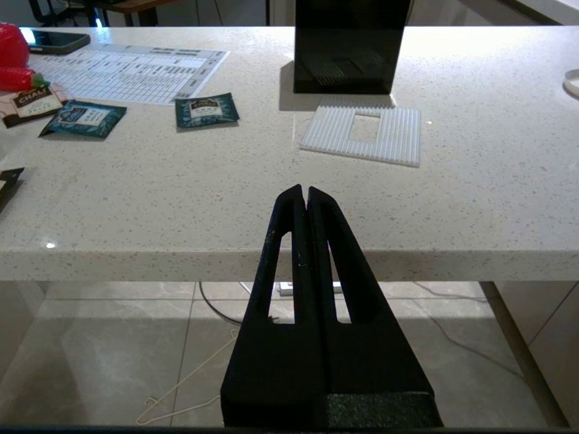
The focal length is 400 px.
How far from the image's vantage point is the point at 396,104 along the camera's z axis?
51.2 cm

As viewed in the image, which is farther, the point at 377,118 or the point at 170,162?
the point at 377,118

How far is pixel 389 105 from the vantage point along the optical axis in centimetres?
50.9

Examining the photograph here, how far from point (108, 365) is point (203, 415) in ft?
1.09

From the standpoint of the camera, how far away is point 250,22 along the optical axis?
76.03 inches

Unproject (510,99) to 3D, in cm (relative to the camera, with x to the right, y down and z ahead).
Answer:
(28.0, -14.9, 51.9)

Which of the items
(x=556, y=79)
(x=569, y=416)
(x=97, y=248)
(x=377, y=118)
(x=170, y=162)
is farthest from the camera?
(x=569, y=416)

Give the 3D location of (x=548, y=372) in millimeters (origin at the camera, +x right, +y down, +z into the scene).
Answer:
(683, 411, 1079)

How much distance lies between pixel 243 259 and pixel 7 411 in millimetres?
1155

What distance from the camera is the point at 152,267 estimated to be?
0.31m

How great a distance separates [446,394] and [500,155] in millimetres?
904

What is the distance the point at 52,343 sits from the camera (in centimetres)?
117.6

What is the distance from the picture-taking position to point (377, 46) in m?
0.50

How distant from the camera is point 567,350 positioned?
3.291 feet

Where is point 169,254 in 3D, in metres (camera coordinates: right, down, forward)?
(-0.092, 0.029, 0.302)

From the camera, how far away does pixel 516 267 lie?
0.33 meters

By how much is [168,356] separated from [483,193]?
3.391ft

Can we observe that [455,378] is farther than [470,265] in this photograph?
Yes

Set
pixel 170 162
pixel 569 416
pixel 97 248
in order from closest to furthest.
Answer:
1. pixel 97 248
2. pixel 170 162
3. pixel 569 416

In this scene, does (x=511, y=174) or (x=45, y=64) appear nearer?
(x=511, y=174)

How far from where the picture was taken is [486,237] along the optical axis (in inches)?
13.14

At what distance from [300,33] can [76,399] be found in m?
1.11

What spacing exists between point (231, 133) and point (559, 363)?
105.9cm
